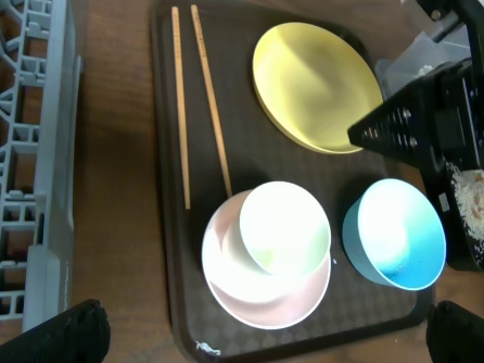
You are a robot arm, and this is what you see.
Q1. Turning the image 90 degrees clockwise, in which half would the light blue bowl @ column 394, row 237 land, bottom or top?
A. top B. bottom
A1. B

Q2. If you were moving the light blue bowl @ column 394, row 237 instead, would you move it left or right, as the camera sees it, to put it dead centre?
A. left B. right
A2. A

